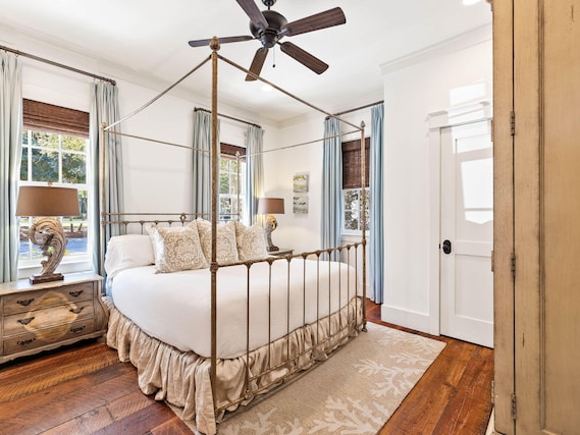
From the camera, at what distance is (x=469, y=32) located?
2876 millimetres

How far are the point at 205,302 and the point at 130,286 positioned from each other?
3.52 feet

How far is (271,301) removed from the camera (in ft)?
6.71

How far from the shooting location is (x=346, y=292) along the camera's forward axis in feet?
9.49

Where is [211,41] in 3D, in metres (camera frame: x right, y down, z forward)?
(-0.45, -1.01, 1.64)

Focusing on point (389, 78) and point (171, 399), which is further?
point (389, 78)

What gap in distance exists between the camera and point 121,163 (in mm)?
3282

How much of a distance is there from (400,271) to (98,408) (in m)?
3.03

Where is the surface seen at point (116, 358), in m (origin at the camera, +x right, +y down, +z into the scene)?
(-1.52, 1.23, 2.47)

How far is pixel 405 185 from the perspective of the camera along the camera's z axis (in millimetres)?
3369

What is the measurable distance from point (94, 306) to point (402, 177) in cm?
349

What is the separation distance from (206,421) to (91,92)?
340 cm

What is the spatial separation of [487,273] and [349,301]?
4.39 ft

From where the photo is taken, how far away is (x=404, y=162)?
337 centimetres

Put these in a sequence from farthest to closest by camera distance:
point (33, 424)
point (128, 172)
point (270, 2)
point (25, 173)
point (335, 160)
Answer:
point (335, 160) → point (128, 172) → point (25, 173) → point (270, 2) → point (33, 424)

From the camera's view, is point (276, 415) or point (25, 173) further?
point (25, 173)

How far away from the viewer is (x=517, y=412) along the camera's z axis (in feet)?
3.58

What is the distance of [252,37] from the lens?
221cm

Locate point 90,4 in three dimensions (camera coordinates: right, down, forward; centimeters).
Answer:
(-168, -179, 236)

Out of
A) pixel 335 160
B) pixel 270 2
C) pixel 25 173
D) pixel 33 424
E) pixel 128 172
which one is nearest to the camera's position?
pixel 33 424

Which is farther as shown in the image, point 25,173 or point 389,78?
point 389,78

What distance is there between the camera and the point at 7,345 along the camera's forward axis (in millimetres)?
2205

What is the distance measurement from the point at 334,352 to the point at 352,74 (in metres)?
3.23
